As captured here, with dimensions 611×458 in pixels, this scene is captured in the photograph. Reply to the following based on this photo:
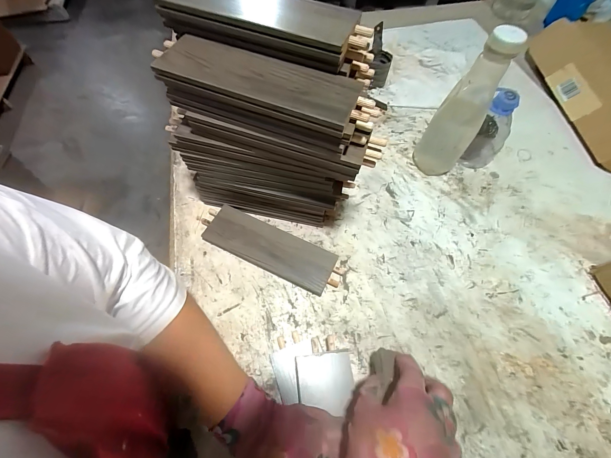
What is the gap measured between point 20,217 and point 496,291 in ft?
1.75

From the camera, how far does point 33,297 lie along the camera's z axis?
16.5cm

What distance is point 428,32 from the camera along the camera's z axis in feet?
2.33

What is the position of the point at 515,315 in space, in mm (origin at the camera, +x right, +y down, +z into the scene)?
(301, 124, 394)

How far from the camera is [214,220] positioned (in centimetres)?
43.9

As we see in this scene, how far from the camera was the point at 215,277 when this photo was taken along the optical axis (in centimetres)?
40.8

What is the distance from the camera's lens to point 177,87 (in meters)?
0.29

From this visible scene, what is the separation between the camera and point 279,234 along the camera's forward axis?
0.43 m

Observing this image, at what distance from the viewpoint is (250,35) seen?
0.27 m

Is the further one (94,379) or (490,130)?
(490,130)

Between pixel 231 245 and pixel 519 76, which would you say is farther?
pixel 519 76

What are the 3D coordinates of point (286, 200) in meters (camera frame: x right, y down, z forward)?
(-0.028, -0.042, 0.399)

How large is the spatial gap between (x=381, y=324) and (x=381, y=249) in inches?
4.52

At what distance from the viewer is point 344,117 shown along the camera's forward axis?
243 millimetres

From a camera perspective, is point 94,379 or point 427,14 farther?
point 427,14

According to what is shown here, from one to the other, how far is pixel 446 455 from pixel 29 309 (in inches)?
12.73

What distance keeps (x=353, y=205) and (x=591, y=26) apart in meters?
0.64

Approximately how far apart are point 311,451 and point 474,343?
0.26 meters

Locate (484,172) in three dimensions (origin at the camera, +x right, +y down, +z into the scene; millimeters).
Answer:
(335, -105, 513)

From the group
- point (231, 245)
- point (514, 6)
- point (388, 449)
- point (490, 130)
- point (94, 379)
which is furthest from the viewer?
point (514, 6)

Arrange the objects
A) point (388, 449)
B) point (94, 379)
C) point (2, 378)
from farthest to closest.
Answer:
point (388, 449) → point (94, 379) → point (2, 378)

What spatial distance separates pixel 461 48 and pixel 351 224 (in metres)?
0.57

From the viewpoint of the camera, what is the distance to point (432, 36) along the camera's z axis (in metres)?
0.70
